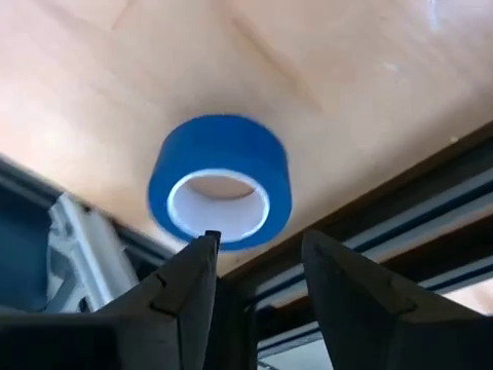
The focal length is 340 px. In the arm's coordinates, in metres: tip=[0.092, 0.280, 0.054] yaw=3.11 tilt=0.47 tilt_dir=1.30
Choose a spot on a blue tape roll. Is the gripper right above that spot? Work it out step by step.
Blue tape roll: at (221, 145)
Going straight down, the gripper lands at: (263, 168)
Offset right in the picture ≈ -0.018 m
Offset up in the picture ≈ 0.006 m
Picture right, in the arm's axes = (cos(yaw), sin(yaw)) = (cos(3.11), sin(3.11)) = (-1.000, 0.032)
Picture up, in the arm's axes = (-sin(yaw), cos(yaw)) = (-0.032, -1.000)
Move = offset right * picture right + offset up * picture up = -0.018 * (-1.000, 0.032) + 0.006 * (-0.032, -1.000) = (0.018, -0.007) m
Goal = tip + move = (0.092, 0.280) + (0.018, -0.007) = (0.110, 0.273) m
Distance to move = sqrt(0.018^2 + (-0.007)^2) = 0.019 m
Lined up (within 0.02 m)? 0.019 < 0.02, so yes
